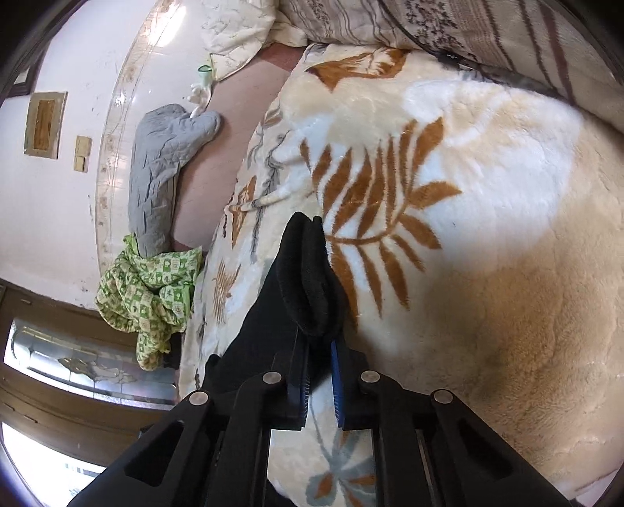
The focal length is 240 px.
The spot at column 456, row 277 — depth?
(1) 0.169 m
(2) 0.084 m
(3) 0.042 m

(2)

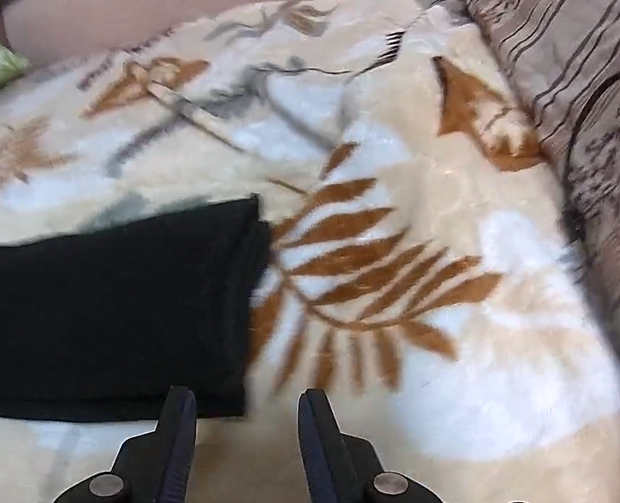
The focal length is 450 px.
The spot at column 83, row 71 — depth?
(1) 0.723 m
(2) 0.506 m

(2)

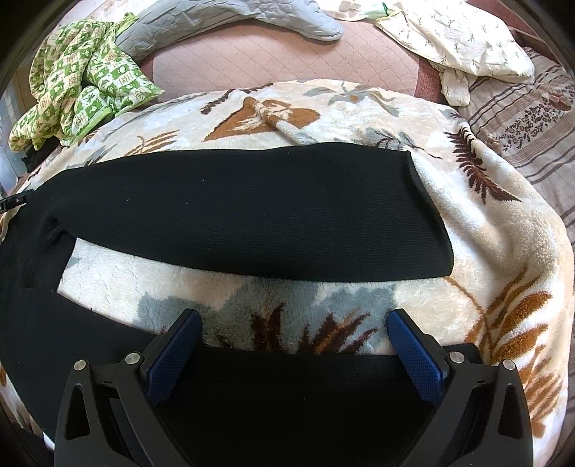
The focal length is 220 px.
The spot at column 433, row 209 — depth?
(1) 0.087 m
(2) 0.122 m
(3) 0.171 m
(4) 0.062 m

(2)

